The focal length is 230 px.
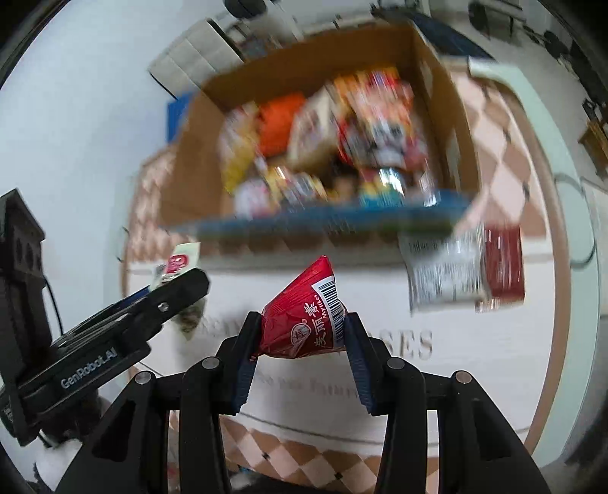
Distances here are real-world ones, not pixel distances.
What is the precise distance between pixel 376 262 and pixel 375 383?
194 millimetres

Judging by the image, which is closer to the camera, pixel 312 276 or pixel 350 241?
pixel 312 276

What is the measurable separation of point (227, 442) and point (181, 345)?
0.634ft

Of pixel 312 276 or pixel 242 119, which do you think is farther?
pixel 242 119

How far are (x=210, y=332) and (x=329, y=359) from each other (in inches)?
7.50

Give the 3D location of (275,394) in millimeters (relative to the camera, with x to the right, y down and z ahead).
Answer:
(-34, 180, 272)

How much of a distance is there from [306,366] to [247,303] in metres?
0.114

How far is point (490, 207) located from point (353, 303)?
0.197 meters

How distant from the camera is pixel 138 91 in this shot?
62.8cm

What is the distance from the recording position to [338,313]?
10.8 centimetres

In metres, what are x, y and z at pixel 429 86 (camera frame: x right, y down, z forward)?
(0.148, -0.198, 0.187)

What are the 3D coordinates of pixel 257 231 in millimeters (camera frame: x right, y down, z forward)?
(-55, -32, 289)

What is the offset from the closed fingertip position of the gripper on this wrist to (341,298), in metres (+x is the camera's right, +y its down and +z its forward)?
(0.043, 0.009, 0.129)

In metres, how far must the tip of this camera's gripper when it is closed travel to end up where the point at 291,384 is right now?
0.185

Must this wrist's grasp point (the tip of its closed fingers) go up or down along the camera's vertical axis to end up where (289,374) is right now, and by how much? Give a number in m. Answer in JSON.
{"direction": "down", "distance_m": 0.110}

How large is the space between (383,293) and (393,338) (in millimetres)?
50

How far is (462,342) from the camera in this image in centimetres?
19.4

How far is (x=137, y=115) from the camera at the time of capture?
66.3cm

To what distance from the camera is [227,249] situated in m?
0.338

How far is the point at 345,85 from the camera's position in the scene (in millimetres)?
241

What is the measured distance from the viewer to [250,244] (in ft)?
1.055

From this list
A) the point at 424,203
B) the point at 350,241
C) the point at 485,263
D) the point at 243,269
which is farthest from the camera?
the point at 243,269

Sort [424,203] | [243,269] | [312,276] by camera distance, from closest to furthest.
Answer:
[312,276], [424,203], [243,269]

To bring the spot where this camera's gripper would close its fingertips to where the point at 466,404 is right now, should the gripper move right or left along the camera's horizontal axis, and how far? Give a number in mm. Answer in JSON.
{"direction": "right", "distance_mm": 49}

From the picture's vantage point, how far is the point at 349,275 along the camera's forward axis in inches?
10.16

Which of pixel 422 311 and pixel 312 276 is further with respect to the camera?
pixel 422 311

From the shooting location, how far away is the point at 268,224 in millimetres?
241
